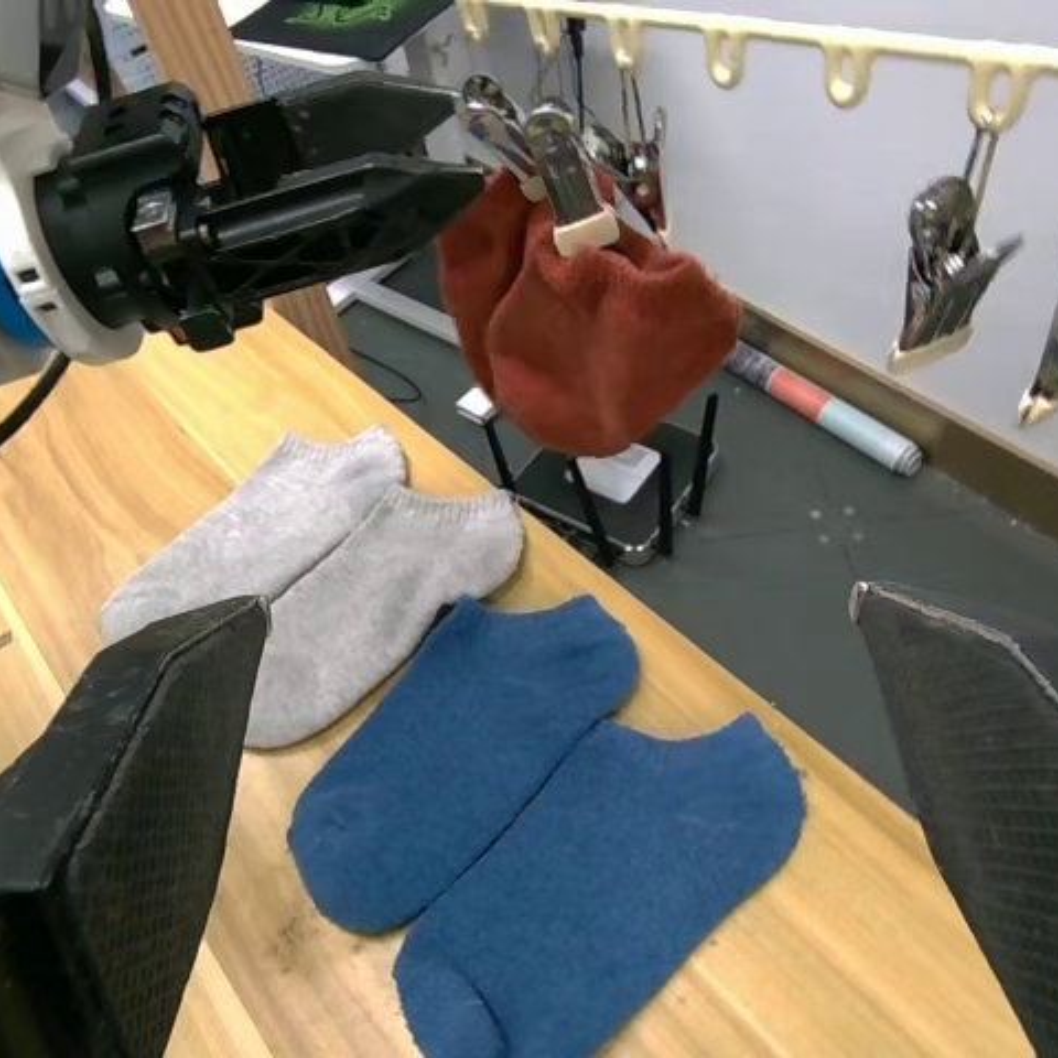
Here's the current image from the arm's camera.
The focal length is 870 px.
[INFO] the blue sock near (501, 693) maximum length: 166 millimetres
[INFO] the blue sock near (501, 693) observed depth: 366 millimetres
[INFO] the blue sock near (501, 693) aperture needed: 75 millimetres
